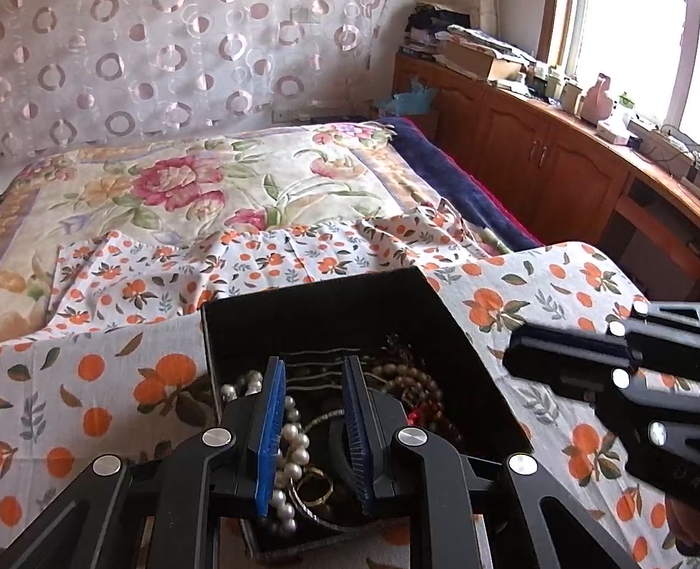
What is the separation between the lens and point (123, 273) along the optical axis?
23.68 inches

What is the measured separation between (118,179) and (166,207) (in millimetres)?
259

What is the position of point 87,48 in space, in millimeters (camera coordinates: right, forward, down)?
(-1228, 1121, -1143)

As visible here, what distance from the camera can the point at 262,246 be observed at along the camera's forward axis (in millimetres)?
725

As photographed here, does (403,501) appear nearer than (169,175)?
Yes

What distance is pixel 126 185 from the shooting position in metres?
0.856

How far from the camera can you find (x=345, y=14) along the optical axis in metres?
1.570

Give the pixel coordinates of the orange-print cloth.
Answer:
[78,407]

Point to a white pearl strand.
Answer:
[289, 457]

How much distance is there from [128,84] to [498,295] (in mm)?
1900

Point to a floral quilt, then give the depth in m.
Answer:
(196,183), 0.885 m

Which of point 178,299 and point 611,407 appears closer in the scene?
point 611,407

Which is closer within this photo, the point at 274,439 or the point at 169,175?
the point at 274,439

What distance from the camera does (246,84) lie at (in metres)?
1.661

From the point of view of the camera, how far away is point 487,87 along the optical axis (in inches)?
54.93

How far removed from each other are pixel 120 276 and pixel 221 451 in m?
0.662

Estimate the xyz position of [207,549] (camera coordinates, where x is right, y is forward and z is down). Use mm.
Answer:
(-24, 48, 47)

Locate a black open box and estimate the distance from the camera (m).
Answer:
(332, 312), 0.209 m

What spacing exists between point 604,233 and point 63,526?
1495 mm

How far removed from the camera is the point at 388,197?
925 mm

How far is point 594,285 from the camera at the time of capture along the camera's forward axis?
1.059ft
